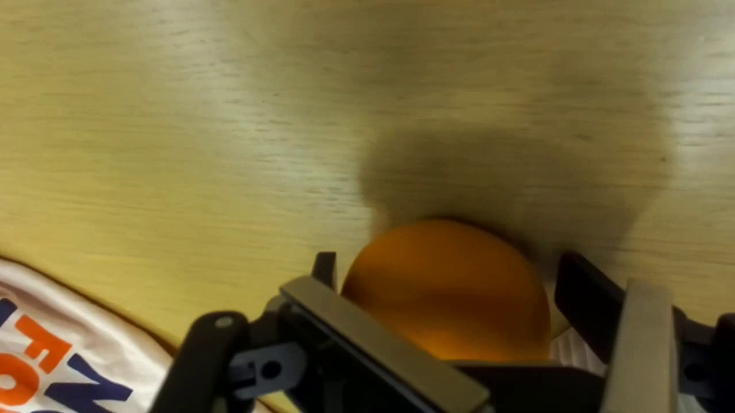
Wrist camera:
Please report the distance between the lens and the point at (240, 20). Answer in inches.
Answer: roughly 5.4 in
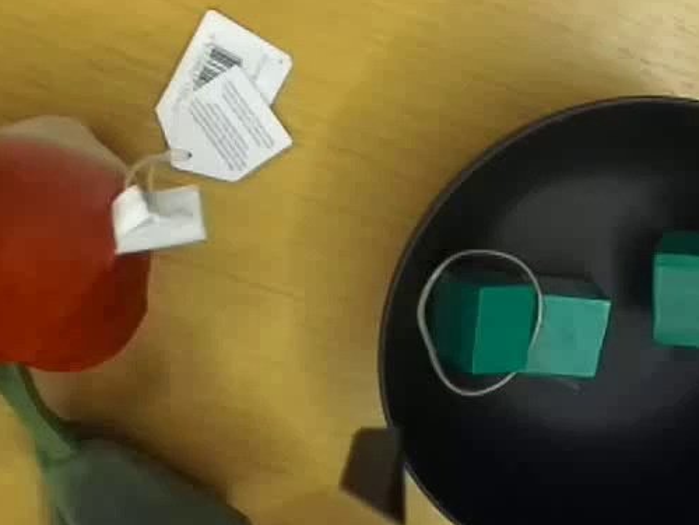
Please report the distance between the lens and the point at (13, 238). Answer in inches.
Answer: roughly 12.2 in
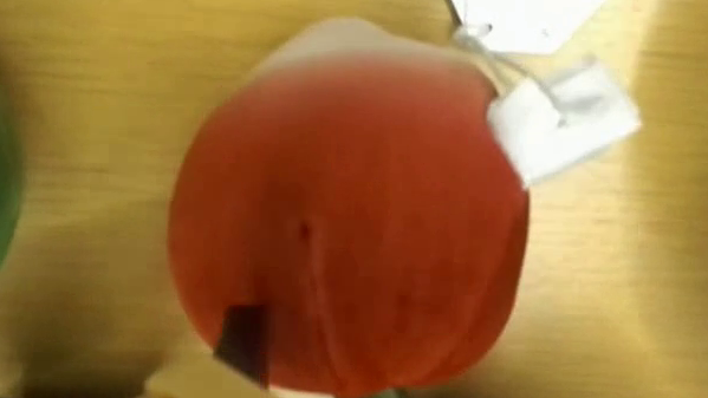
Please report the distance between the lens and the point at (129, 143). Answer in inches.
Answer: roughly 8.4 in
